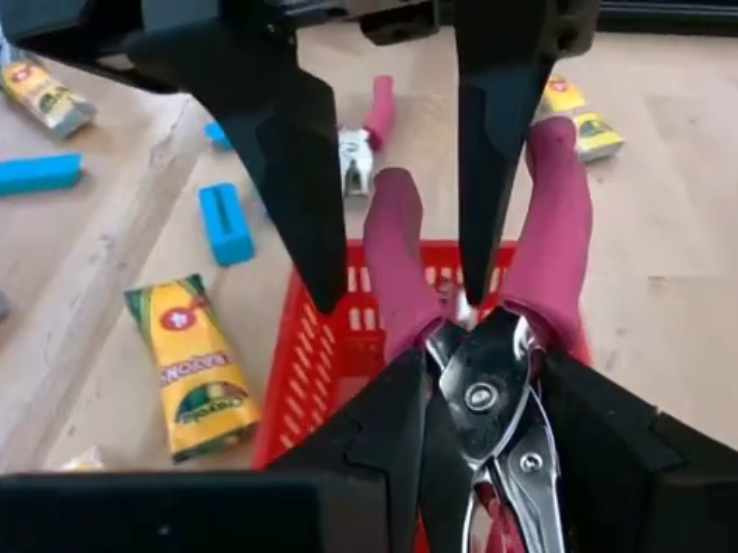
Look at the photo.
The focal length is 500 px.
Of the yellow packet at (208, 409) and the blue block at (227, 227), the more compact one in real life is the blue block.
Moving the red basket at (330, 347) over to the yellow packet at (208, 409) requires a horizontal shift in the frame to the left.
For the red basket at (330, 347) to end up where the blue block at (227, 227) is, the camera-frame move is 7.0 centimeters to the left, 6.0 centimeters up and 5.8 centimeters forward.
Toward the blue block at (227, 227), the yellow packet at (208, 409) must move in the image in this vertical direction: up.
